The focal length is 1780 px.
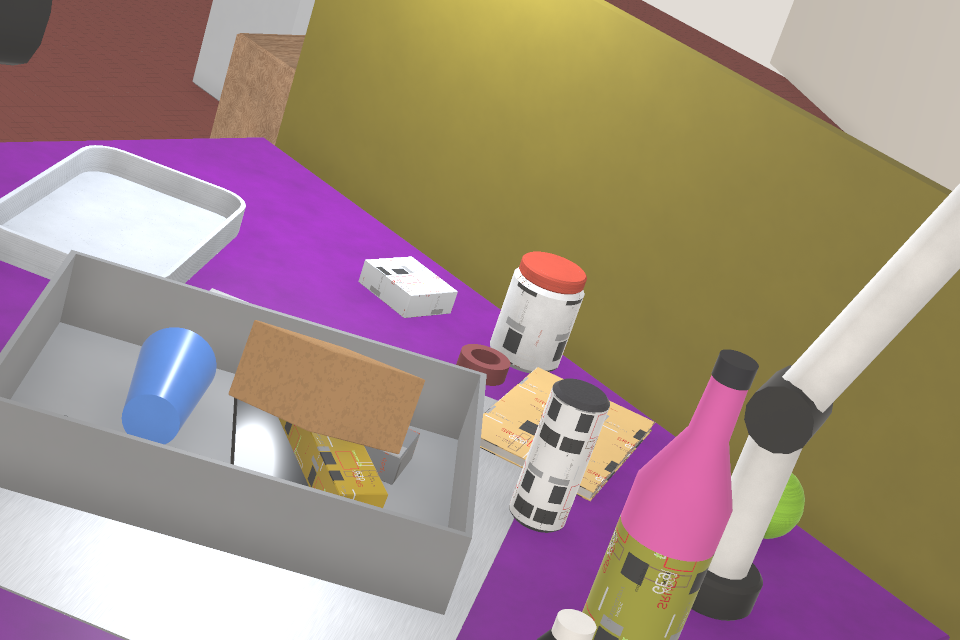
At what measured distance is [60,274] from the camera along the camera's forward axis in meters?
1.586

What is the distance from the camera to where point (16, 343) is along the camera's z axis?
4.783ft

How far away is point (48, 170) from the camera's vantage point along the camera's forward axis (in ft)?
6.217

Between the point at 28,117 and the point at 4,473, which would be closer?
the point at 4,473

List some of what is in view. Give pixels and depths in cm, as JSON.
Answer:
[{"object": "box", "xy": [407, 287], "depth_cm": 191.9}, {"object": "can", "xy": [559, 455], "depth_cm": 155.4}]

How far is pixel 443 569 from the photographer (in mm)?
1409

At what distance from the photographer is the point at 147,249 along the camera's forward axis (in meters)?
1.866

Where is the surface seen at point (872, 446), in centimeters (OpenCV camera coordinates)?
(38.2, 12.3, 173.3)

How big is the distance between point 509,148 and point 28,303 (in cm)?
60.3

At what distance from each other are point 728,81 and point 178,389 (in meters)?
0.668

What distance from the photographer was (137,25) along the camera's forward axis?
4.740m

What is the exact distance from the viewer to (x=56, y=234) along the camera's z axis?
183.1cm

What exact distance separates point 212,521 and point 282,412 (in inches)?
4.40

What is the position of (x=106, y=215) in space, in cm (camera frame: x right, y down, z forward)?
(-40.0, -11.2, 191.1)

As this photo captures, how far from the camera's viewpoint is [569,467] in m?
1.560

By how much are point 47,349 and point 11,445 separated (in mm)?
240

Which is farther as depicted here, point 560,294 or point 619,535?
point 560,294

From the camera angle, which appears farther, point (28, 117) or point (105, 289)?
point (28, 117)
